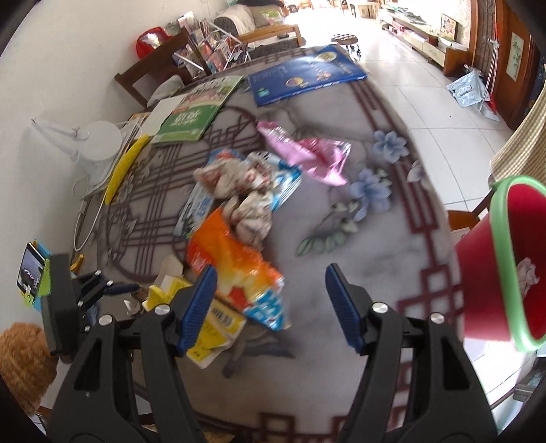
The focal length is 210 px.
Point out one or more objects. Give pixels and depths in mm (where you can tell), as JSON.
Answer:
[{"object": "pink wrapper", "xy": [307, 153], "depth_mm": 267}, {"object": "white lamp", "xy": [99, 140], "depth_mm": 459}, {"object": "red bin", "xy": [485, 273]}, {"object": "green book", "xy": [198, 112], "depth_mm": 446}, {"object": "blue book", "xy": [304, 75], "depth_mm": 398}, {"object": "orange bag", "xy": [232, 259], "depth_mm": 179}]

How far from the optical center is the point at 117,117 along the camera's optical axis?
653 millimetres

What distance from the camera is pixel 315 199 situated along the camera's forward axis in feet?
0.870

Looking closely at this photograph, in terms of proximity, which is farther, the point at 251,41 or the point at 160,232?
the point at 251,41

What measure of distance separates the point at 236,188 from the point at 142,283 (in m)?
0.238

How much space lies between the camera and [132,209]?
1.260 feet

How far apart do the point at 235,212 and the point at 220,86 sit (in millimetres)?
455

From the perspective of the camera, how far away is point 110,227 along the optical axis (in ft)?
1.285

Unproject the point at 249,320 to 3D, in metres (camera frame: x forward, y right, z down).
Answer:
(0.221, -0.026, 0.124)

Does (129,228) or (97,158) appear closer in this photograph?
(129,228)

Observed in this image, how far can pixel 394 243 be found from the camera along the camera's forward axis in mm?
209

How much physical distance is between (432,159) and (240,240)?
4.356ft

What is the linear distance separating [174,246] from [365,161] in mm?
311

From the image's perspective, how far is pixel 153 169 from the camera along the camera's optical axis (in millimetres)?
423

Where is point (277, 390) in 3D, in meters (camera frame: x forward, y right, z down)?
(0.172, 0.006, 0.197)

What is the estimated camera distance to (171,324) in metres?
0.069

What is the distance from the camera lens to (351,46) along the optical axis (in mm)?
1676

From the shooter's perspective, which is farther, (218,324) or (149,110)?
(149,110)
